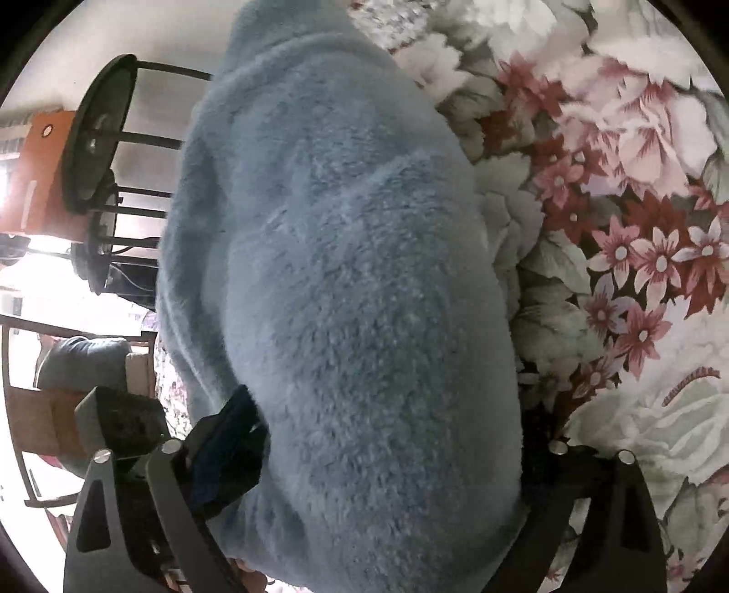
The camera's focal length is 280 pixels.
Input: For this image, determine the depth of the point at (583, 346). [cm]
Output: around 10.1 cm
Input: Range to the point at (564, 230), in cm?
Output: around 10.6 cm
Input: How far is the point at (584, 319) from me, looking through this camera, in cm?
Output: around 10.1 cm
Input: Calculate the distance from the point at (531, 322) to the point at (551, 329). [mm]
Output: around 12 mm
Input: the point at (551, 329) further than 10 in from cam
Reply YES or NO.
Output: NO
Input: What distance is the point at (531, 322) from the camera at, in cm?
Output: around 12.1 cm
